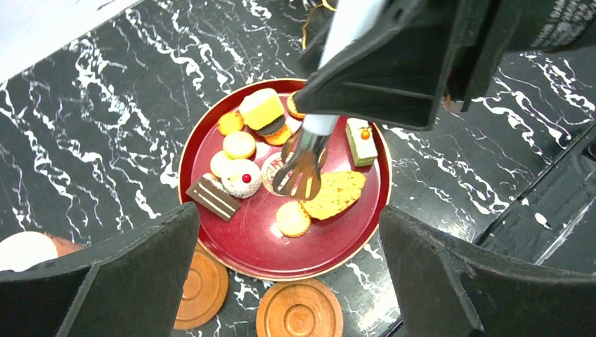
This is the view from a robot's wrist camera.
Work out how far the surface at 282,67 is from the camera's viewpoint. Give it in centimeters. 51.9 centimeters
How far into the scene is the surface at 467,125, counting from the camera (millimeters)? 471 millimeters
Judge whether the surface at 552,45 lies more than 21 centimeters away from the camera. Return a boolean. False
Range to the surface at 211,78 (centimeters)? 51.7 centimeters
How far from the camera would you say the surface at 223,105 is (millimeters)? 474 millimeters
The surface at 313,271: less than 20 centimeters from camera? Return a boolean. False
